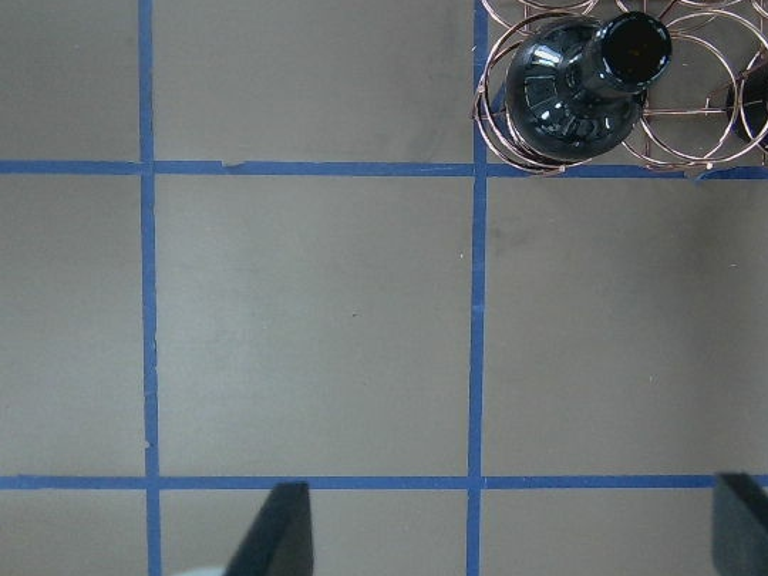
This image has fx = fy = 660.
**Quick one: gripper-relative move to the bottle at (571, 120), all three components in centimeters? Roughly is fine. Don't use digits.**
Right by four centimetres, up by eleven centimetres, forward by sixteen centimetres.

